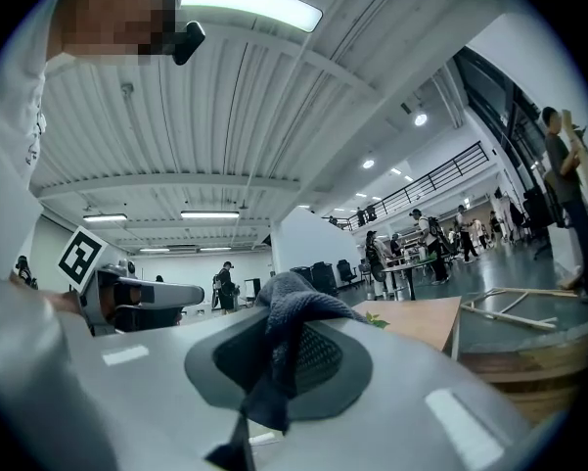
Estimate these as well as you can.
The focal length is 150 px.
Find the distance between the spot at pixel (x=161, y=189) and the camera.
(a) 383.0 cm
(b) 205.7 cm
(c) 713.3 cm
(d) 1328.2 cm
b
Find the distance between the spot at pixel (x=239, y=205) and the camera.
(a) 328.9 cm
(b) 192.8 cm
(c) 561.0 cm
a
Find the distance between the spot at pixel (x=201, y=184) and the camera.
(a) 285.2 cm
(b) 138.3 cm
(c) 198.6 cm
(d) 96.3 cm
c
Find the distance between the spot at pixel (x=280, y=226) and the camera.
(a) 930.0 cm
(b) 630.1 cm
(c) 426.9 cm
c
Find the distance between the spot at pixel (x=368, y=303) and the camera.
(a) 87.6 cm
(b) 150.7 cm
b
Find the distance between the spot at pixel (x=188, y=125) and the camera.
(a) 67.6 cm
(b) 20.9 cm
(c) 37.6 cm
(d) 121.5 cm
d
